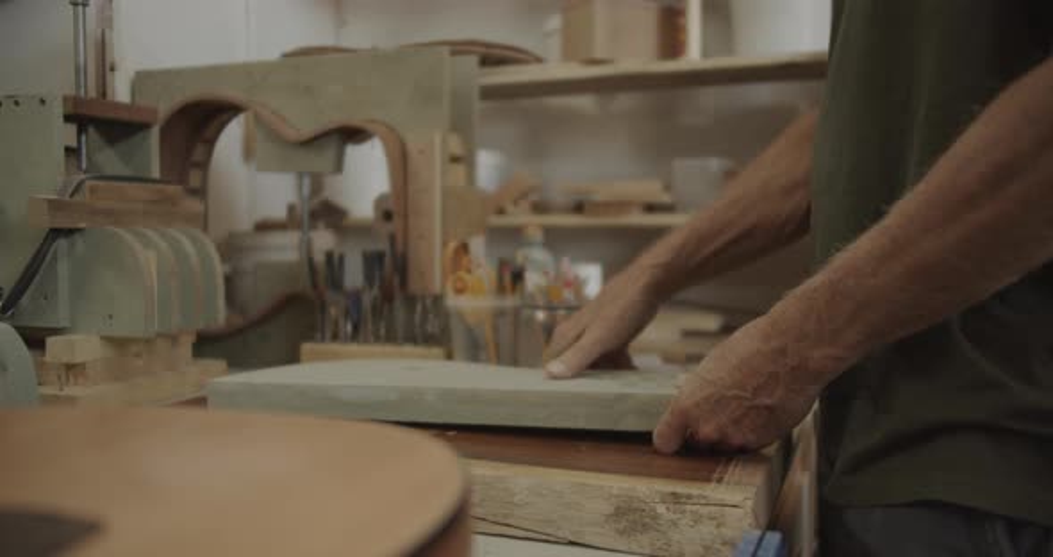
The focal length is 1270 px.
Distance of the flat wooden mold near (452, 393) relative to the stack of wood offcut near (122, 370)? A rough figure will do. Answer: Straight line: 41 centimeters.
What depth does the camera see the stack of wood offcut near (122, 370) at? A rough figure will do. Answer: Maybe 146 centimeters.
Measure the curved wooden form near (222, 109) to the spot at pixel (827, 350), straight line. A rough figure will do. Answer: Looks like 109 centimeters.
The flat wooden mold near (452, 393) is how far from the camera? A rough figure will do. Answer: I'd say 132 centimeters.
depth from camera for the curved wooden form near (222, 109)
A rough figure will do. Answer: It's about 194 centimeters away.
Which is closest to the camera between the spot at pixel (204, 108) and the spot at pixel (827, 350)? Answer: The closer one is the spot at pixel (827, 350).
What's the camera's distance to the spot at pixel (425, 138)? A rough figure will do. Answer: Maybe 188 centimeters.
